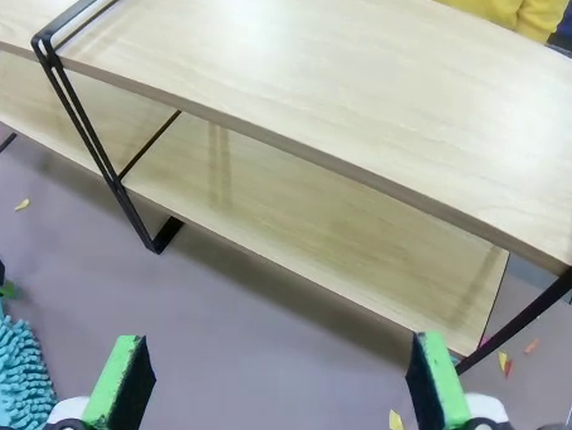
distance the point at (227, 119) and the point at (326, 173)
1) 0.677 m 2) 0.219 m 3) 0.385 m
2)
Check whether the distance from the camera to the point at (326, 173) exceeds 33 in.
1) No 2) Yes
1)
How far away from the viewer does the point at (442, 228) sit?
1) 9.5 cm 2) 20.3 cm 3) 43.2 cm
3)
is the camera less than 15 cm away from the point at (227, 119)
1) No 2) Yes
1)
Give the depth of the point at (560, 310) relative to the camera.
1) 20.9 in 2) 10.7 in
1)
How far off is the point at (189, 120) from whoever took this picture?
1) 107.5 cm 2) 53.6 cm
2)
